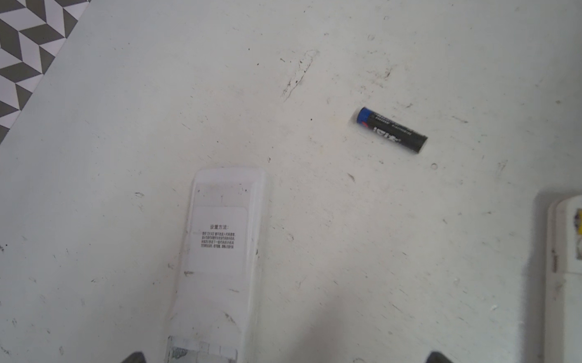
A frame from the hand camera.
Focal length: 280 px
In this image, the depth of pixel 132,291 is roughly 200mm.
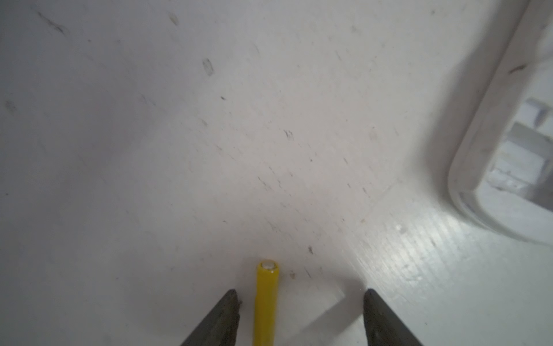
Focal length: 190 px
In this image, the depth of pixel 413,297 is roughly 94mm.
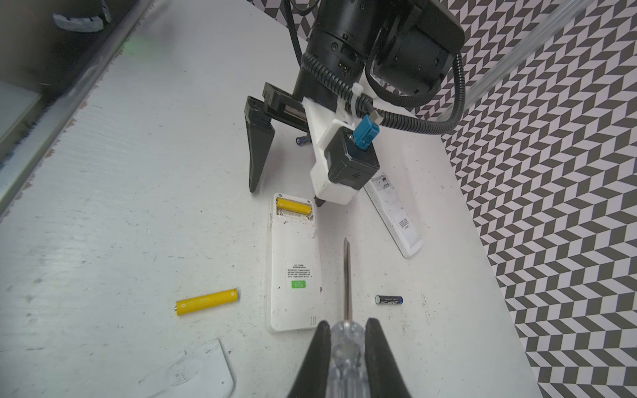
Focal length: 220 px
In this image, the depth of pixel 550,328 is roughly 428mm.
